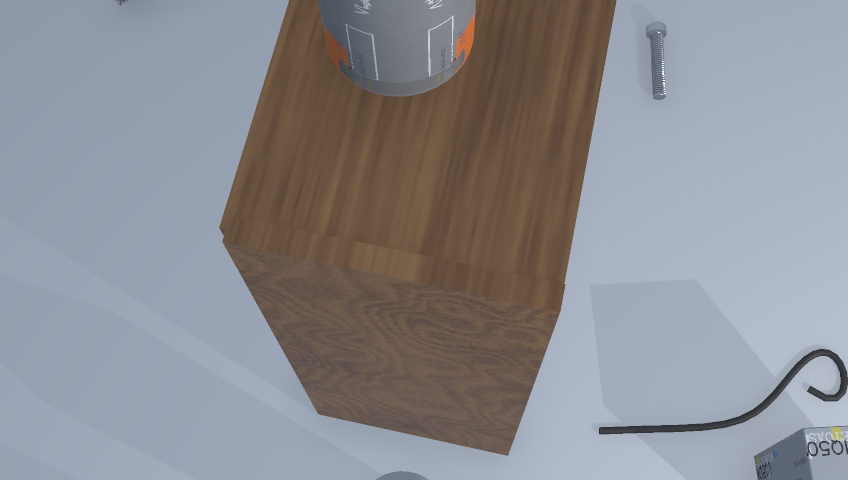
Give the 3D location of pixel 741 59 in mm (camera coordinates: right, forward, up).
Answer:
(296, 990, 168)

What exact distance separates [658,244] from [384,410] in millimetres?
294

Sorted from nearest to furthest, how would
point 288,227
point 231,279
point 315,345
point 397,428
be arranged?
point 288,227 < point 315,345 < point 397,428 < point 231,279

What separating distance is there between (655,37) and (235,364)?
0.482 metres

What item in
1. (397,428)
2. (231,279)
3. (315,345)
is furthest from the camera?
(231,279)

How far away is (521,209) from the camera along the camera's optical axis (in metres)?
0.499

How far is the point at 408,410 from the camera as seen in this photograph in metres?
0.778

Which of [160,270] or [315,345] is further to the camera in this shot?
[160,270]

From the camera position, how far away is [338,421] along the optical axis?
0.877 metres

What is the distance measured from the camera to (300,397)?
34.84 inches

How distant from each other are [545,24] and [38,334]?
57.2 centimetres

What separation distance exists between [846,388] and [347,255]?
554 mm

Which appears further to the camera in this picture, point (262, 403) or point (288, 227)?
point (262, 403)

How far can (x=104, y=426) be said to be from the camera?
0.879 m

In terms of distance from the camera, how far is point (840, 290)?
0.910m

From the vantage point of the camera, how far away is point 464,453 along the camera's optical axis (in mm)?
867

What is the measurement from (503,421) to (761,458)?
0.787 feet

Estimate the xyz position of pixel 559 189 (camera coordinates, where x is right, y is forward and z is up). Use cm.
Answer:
(6.4, 50.2, 2.4)

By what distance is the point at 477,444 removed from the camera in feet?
2.780

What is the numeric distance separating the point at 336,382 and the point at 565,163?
0.300 meters

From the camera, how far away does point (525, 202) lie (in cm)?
50.0

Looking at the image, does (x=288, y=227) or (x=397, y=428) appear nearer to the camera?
(x=288, y=227)

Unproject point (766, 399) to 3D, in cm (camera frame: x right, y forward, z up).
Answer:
(28.1, 87.3, -13.1)
